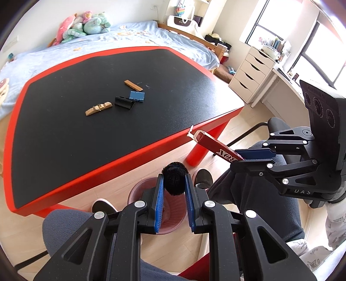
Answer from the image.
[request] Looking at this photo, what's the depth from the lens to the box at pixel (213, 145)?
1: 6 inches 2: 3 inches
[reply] 1
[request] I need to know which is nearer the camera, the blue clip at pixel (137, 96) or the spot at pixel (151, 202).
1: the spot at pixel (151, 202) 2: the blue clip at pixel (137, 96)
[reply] 1
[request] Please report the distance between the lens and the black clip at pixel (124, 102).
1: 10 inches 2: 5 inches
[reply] 1
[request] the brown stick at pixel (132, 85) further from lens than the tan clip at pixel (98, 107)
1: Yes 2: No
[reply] 1
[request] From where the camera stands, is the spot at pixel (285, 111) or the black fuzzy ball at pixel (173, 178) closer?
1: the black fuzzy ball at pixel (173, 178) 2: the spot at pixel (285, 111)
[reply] 1
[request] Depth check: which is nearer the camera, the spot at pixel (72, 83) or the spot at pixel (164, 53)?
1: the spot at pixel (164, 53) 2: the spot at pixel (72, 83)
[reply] 2
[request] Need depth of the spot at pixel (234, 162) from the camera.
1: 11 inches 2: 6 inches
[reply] 2
